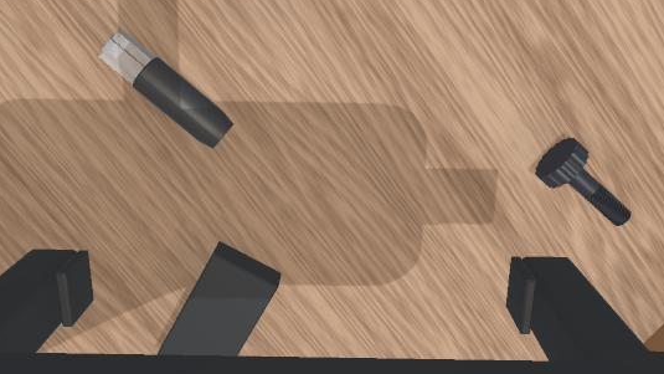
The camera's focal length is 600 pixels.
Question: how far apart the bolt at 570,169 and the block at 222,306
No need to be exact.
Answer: About 14 centimetres, straight-line.

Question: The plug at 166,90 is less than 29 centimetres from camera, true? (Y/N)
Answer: Y

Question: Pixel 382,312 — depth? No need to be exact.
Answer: 25 centimetres from the camera.

